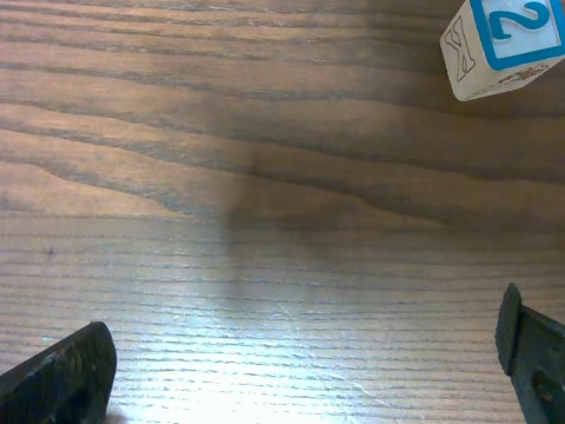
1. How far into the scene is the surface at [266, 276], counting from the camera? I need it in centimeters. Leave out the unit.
15.7
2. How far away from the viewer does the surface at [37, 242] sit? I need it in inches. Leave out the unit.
6.5
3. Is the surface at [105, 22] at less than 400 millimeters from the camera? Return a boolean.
True
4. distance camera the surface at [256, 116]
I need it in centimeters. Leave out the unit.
16.2
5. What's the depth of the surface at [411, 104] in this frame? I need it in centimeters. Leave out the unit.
15.7
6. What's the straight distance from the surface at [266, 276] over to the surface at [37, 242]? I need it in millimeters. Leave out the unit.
98
